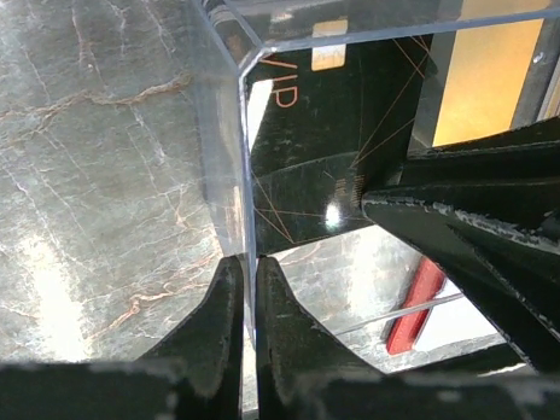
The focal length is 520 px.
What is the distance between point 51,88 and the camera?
0.147m

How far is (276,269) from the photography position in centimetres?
13.3

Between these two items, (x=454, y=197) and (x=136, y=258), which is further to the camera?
(x=136, y=258)

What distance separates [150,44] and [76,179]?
0.169ft

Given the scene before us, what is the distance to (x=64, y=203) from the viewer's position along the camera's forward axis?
172mm

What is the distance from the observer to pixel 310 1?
12.3cm

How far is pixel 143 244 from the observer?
0.636 ft

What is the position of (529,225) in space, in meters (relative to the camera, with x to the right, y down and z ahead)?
(0.051, 0.003, 0.110)

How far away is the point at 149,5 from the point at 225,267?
2.93 inches

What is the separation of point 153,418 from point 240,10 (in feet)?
0.342

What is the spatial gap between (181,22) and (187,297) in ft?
0.384

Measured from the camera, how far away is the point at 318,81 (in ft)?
0.429

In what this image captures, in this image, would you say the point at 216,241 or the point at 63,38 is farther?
the point at 216,241

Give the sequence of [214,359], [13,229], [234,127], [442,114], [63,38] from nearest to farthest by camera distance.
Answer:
[214,359] < [234,127] < [63,38] < [13,229] < [442,114]

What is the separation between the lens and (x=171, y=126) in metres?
0.167

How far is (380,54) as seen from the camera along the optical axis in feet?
0.430

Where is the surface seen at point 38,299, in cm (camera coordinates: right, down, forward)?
(-9.2, 3.4, 19.4)

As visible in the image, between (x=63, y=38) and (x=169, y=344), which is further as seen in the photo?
(x=63, y=38)

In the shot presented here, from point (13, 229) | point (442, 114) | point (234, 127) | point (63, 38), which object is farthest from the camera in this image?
point (442, 114)

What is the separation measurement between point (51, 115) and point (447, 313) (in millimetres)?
220

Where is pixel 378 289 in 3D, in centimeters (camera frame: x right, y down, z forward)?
(4.8, 3.9, 26.1)

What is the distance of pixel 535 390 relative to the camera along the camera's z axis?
0.110ft

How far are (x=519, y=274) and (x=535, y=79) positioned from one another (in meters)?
0.094
